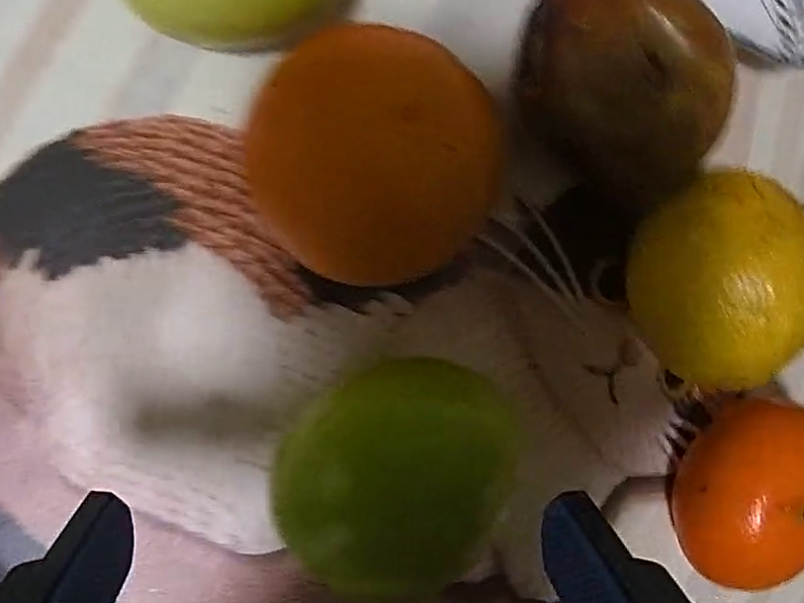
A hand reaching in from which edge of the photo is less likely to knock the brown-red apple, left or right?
Left
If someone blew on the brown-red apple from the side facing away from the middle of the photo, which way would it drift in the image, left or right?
Left
